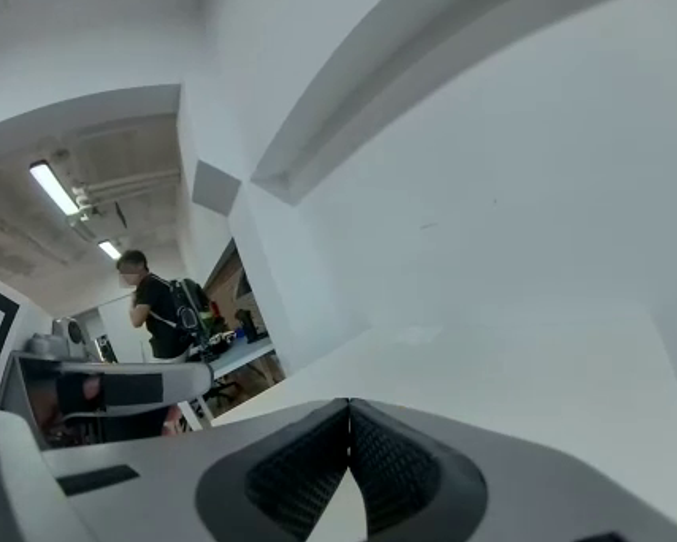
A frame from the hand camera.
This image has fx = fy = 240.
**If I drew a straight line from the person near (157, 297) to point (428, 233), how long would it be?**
170.4 centimetres.

